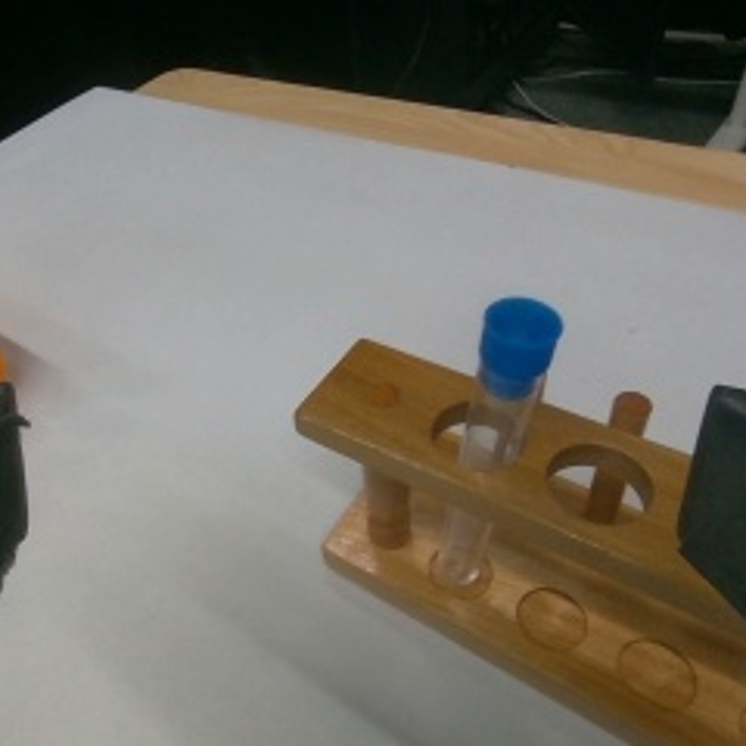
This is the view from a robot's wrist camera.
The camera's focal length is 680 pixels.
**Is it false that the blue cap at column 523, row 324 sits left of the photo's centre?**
Yes

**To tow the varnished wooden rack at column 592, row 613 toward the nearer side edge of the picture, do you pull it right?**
Yes

